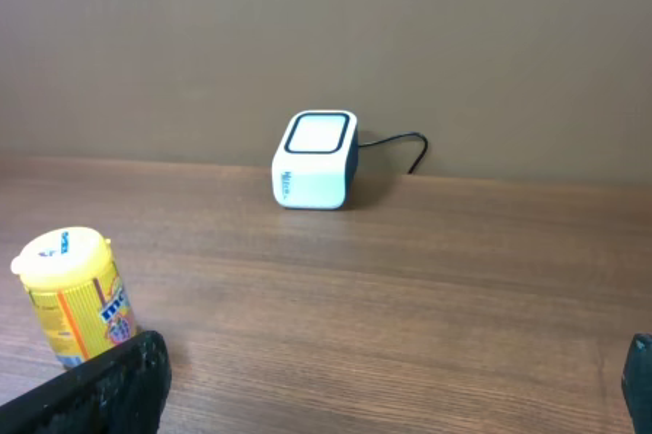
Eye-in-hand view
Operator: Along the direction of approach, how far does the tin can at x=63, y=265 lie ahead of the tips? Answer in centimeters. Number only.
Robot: 19.0
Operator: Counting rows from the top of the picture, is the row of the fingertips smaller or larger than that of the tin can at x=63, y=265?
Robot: larger
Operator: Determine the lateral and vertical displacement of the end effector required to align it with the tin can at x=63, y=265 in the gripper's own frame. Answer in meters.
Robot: left by 0.227, down by 0.111
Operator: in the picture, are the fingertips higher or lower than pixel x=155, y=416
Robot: higher
